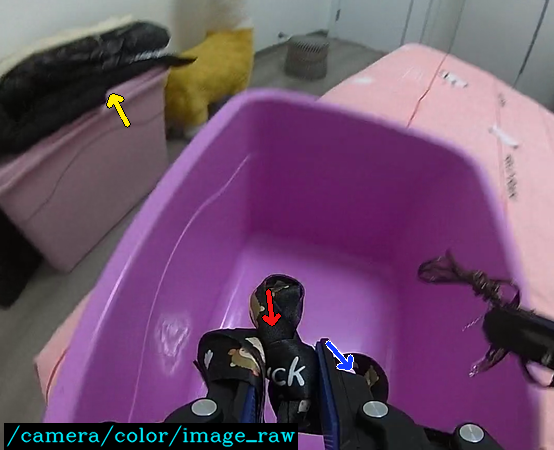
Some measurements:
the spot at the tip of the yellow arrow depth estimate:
76.2 cm
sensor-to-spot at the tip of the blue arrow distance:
9.7 cm
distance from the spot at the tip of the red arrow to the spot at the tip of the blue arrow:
3.1 cm
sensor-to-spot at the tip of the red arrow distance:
10.8 cm
